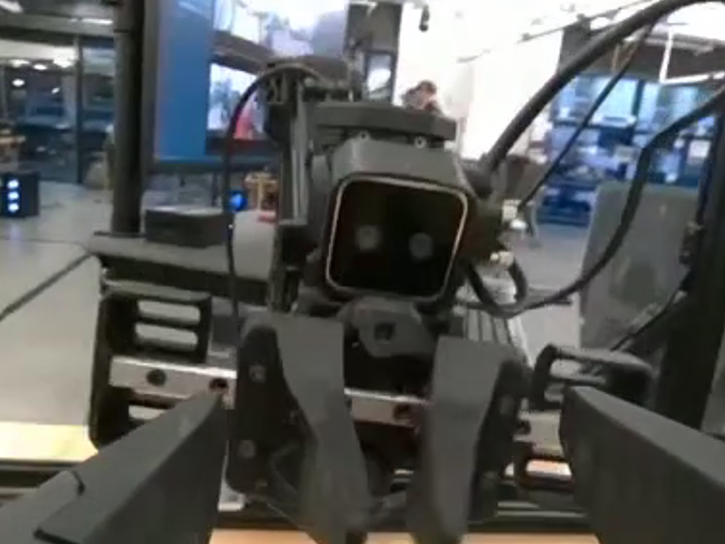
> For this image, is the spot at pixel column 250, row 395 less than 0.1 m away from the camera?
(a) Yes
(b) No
b
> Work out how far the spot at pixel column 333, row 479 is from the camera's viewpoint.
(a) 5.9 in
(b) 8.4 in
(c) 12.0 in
a
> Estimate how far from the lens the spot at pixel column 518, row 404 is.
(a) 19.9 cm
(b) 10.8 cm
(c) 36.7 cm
a
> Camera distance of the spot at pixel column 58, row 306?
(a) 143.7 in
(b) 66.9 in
a
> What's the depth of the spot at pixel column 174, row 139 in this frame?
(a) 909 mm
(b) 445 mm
a
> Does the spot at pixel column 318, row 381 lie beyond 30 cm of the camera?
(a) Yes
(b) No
b
